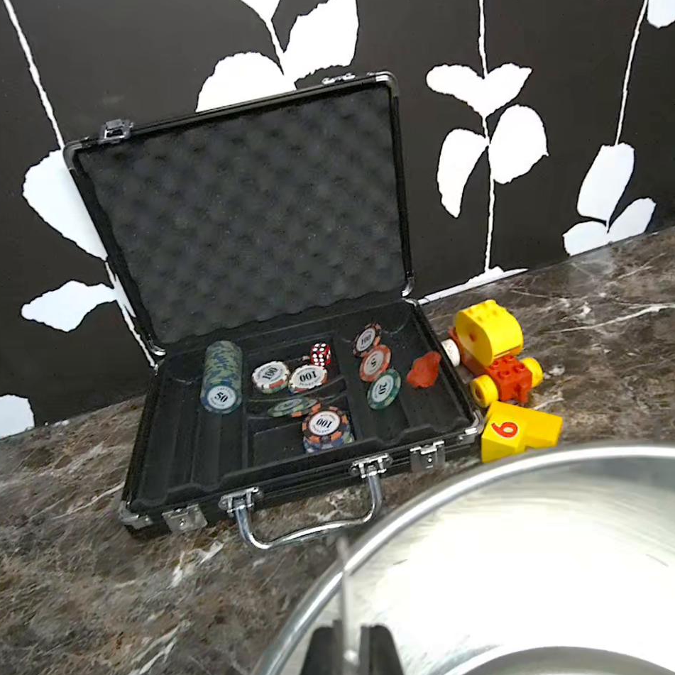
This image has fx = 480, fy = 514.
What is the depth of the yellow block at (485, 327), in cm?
42.9
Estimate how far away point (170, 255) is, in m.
0.48
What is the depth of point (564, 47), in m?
0.51
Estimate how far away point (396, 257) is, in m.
0.52
